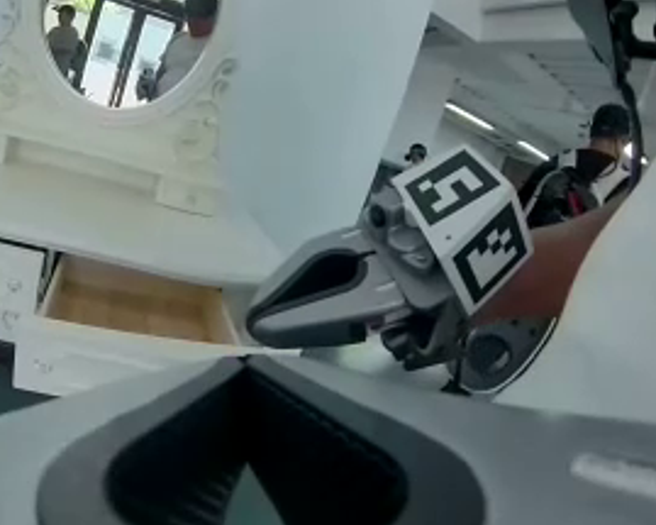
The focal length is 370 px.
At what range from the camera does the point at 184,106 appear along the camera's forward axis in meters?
0.882

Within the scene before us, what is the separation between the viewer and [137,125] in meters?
0.840

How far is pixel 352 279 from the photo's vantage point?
0.954ft

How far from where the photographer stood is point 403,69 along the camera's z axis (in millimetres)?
1202

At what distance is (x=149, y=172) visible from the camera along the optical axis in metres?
0.844

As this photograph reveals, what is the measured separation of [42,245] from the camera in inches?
20.36

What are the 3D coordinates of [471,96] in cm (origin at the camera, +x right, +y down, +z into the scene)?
(206.0, -216.8, 475.3)

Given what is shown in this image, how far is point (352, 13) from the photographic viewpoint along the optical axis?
1.010 metres

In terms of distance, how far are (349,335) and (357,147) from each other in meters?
1.077

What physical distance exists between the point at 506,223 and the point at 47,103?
3.340 ft

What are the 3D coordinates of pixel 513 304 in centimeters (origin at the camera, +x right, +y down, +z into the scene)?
(15.0, 3.6, 30.3)

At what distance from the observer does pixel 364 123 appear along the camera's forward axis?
1216mm

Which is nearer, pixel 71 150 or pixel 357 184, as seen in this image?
pixel 71 150

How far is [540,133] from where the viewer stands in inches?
204.94

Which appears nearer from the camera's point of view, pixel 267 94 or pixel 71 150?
pixel 71 150

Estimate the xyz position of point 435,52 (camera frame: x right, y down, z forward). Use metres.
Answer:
(1.326, -2.306, 3.820)

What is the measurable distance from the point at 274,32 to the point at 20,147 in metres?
0.786

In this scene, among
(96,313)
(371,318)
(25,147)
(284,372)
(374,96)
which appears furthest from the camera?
(374,96)

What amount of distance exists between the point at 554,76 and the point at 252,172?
13.015 feet

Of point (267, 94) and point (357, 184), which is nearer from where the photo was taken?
point (267, 94)

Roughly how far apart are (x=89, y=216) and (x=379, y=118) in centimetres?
98.8

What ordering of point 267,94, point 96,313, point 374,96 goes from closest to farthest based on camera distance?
1. point 96,313
2. point 267,94
3. point 374,96

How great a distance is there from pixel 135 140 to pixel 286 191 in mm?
507
